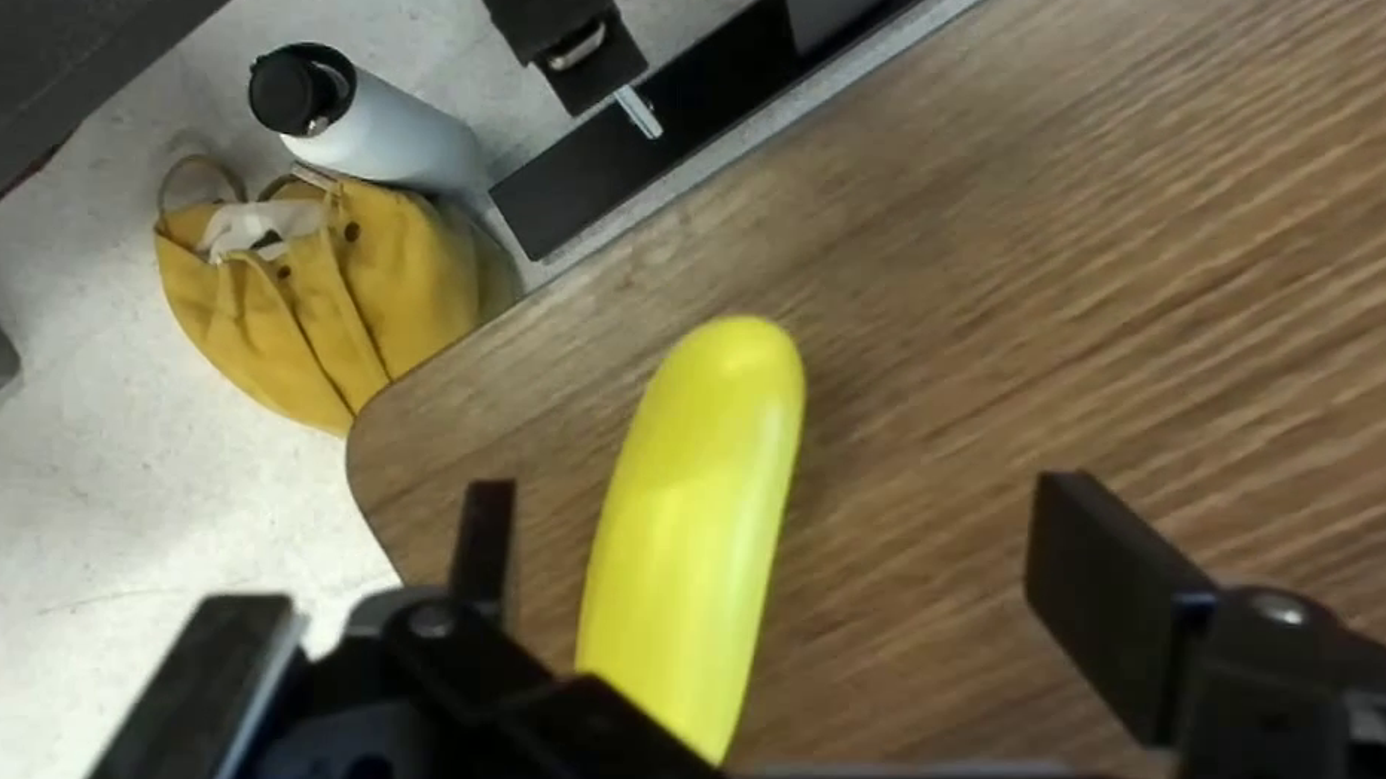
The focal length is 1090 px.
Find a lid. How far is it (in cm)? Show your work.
Location: (305, 73)
Opposite edges: (249, 89), (353, 89)
Span in pixels = 353 - 249 = 104 px
Real span ≈ 6.1 cm
Depth = focal length × real span / span in pixels = 1090 × 6.1 / 104 = 63.9 cm
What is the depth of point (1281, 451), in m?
0.179
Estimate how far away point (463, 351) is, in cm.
20.4
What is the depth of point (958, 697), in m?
0.187
